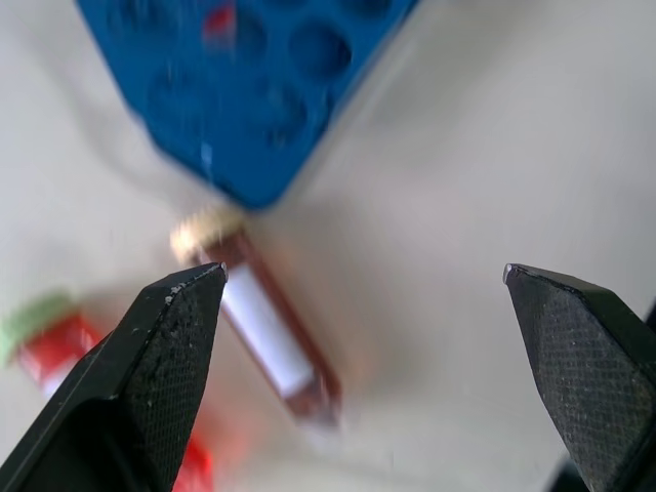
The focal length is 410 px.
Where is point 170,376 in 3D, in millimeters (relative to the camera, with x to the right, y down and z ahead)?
(-27, 22, 69)

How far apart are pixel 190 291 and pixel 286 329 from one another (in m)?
0.117

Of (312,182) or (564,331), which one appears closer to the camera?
(564,331)

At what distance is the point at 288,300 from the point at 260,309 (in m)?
0.021

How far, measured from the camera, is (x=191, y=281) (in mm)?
80

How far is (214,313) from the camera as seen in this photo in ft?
0.305

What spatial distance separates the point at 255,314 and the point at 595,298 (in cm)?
14.3

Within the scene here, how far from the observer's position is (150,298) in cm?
7.2

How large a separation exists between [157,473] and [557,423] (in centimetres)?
7.5

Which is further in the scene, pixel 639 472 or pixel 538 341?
pixel 538 341

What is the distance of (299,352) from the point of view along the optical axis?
0.190m

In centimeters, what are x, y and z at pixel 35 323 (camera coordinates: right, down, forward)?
(-12.6, 3.2, 17.1)

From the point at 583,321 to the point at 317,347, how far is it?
5.90 inches

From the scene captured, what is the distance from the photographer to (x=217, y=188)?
0.570ft

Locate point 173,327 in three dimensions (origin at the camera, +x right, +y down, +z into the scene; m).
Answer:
(-0.027, 0.014, 0.070)

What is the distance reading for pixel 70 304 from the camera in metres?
0.181

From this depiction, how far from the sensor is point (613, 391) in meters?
0.064

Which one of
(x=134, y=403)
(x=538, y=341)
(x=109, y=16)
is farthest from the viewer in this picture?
(x=109, y=16)

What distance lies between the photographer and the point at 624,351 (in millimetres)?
62

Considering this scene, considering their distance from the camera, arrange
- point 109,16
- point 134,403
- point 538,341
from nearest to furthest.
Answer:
point 134,403, point 538,341, point 109,16

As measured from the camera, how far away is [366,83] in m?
0.229
